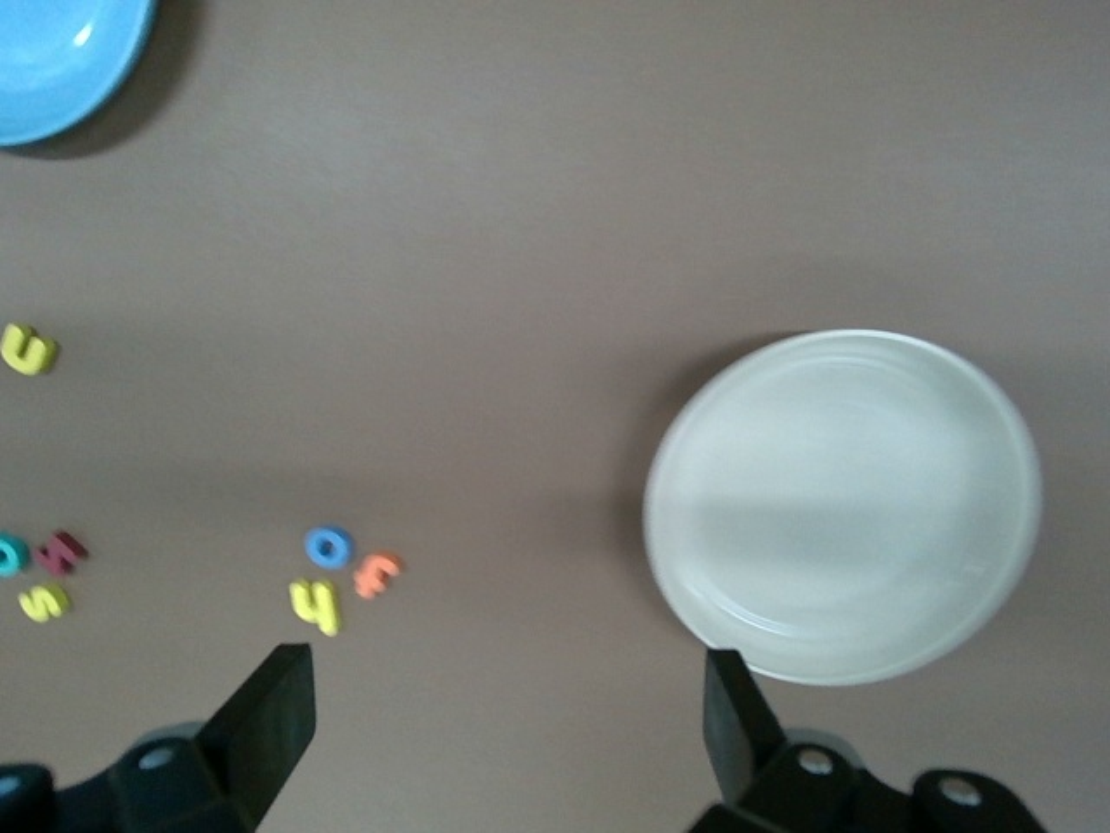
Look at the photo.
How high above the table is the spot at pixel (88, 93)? approx. 17 mm
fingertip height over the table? approx. 221 mm
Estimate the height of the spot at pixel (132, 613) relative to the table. approx. 0 mm
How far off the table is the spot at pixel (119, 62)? approx. 19 mm
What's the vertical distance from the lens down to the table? approx. 365 mm
